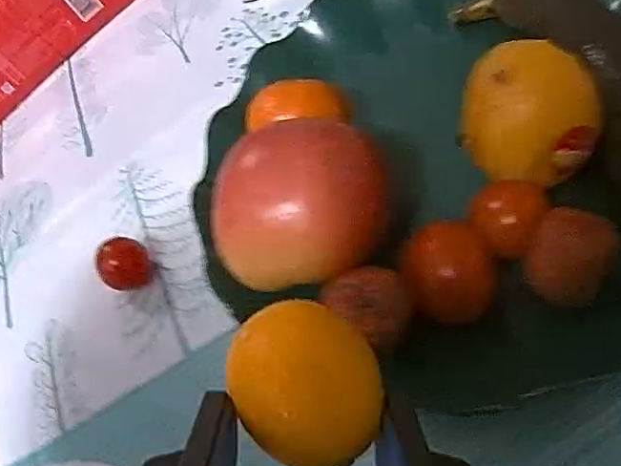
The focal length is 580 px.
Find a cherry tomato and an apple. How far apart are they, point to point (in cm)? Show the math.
Cherry tomato: at (124, 264), depth ≈ 27.2 cm
Apple: at (299, 201), depth ≈ 19.1 cm
Offset in the image plane ≈ 8.8 cm
Depth offset = 27.2 - 19.1 = 8.1 cm
Total distance = √(offset in the image plane² + depth offset²) = √(8.8² + 8.1²) = 12.0 cm
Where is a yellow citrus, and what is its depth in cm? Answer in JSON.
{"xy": [532, 111], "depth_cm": 17.7}
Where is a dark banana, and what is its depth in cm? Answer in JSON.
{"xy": [618, 77], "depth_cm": 18.8}
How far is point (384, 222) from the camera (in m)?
0.203
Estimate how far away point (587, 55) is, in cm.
20.1
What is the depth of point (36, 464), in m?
0.259
